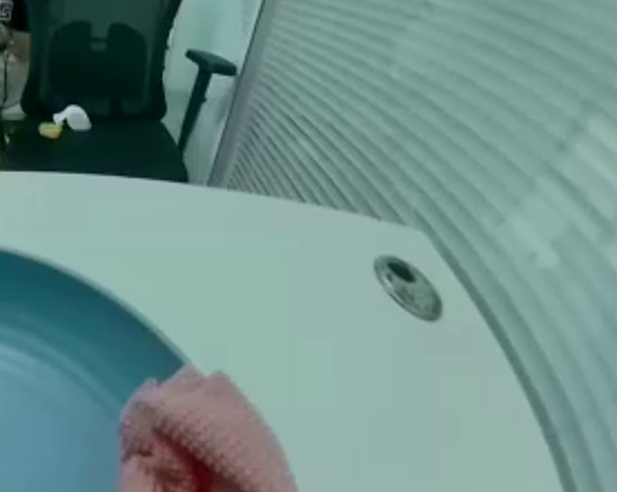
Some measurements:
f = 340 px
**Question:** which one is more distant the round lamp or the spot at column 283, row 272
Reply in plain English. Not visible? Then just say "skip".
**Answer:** skip

